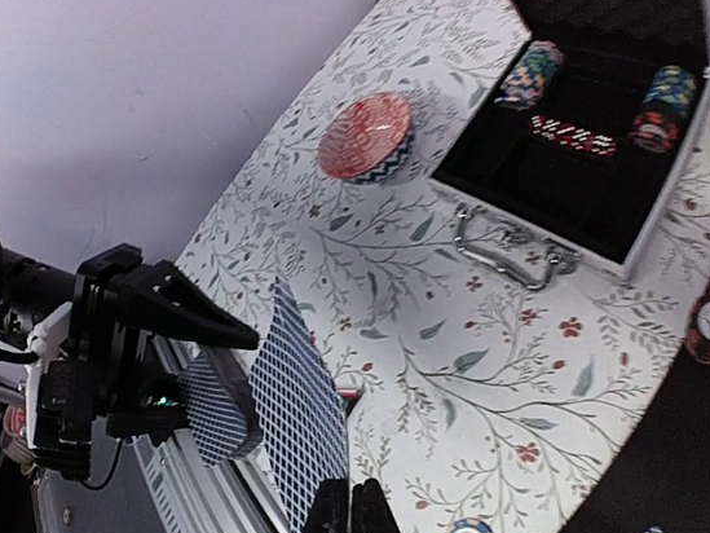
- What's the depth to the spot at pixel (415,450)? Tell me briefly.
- About 0.326 metres from the camera.
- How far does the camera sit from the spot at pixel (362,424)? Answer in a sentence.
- I'd say 0.364 metres.
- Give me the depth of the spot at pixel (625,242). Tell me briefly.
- Maybe 0.271 metres.
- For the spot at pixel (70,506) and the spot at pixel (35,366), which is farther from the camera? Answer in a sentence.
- The spot at pixel (70,506) is the more distant one.
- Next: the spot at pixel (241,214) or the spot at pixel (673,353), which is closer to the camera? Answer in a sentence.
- It looks like the spot at pixel (673,353) is nearer.
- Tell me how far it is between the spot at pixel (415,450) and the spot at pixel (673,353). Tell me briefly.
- roughly 0.207 metres
